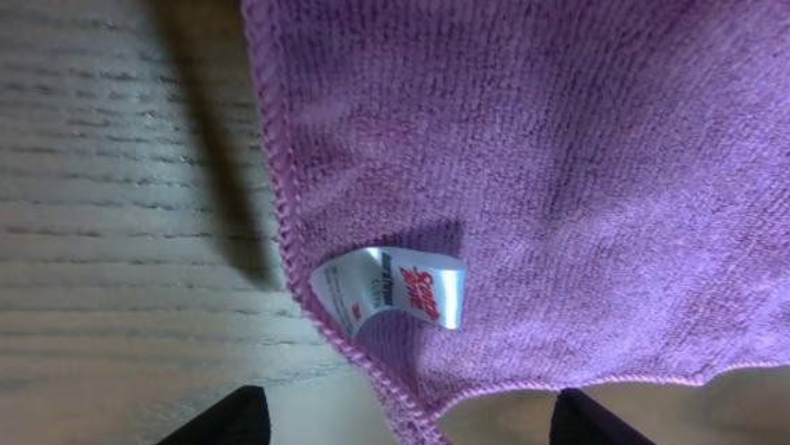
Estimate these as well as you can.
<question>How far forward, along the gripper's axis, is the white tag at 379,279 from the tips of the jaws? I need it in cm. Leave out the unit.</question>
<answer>2.1</answer>
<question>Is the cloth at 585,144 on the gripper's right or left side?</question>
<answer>right</answer>
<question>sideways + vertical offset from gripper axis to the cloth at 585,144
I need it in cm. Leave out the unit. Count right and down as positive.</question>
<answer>[3.8, -5.1]</answer>
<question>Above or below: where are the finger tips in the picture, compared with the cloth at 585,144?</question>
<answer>below</answer>
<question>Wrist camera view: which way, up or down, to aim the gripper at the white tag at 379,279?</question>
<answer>up</answer>
